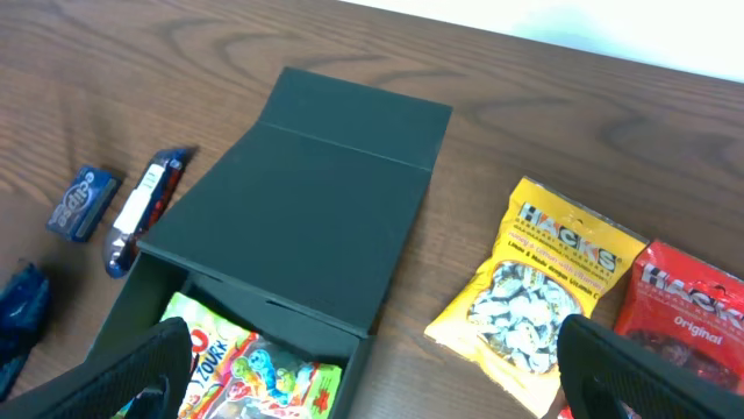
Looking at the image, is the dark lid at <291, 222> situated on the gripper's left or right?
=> My answer: left.
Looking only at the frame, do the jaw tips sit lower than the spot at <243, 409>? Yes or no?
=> No.
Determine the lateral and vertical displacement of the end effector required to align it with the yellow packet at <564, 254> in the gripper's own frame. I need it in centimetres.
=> Shift 16.3cm to the right and 9.5cm down.
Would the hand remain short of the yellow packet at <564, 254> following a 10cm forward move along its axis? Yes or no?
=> yes
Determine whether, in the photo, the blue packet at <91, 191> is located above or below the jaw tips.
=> In the photo, the blue packet at <91, 191> is above the jaw tips.
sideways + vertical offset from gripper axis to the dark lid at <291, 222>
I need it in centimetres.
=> Move 6.8cm to the left and 7.6cm down.
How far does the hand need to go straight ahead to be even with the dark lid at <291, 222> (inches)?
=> About 8.6in.
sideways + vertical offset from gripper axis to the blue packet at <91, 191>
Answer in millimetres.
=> Move 293mm to the left and 76mm down.
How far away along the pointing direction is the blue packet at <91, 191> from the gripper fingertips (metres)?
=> It's 0.290m.
